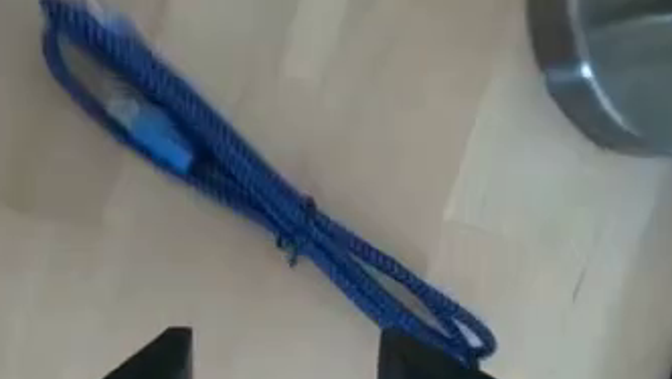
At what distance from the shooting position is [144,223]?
17.0 cm

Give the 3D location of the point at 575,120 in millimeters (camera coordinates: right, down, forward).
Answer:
(69, -19, 208)

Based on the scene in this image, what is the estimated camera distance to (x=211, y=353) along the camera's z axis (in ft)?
0.589

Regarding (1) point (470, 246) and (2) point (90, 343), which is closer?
(2) point (90, 343)

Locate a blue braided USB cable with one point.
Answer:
(254, 187)

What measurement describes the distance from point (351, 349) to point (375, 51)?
0.278 feet

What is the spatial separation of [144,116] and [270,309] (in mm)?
64

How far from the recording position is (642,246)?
224 mm

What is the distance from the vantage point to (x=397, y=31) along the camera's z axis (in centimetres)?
18.9

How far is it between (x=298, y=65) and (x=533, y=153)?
7.6cm

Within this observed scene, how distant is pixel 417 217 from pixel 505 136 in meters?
0.035

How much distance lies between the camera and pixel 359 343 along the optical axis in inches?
7.66

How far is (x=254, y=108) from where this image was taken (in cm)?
17.7

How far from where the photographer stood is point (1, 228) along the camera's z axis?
0.516 ft

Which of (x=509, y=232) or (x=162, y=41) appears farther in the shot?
(x=509, y=232)

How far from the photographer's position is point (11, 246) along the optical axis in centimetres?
15.8

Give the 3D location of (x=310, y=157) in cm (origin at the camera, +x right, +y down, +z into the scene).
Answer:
(-0.8, -0.9, 18.4)
